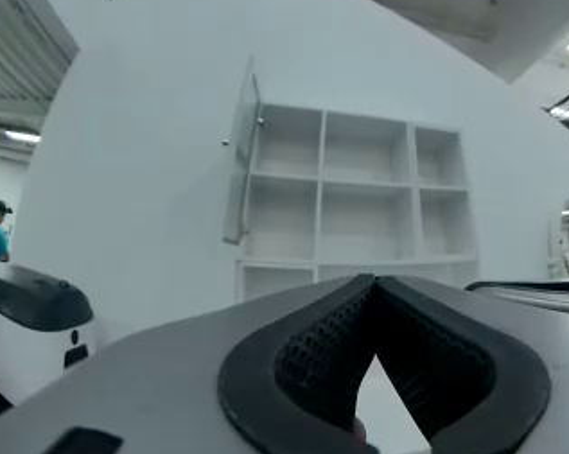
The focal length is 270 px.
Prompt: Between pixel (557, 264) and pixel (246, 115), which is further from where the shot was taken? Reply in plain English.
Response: Pixel (557, 264) is the more distant one.

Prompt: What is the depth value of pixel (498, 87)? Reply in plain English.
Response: 1.35 m.

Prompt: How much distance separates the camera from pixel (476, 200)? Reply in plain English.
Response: It's roughly 1.25 m from the lens.

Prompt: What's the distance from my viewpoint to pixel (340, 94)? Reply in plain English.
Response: 1.33 m or so.

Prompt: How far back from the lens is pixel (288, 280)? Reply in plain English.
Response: It's roughly 1.21 m from the lens.

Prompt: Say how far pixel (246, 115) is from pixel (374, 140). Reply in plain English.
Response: 0.70 m

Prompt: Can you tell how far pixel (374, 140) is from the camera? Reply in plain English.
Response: Maybe 1.25 m.

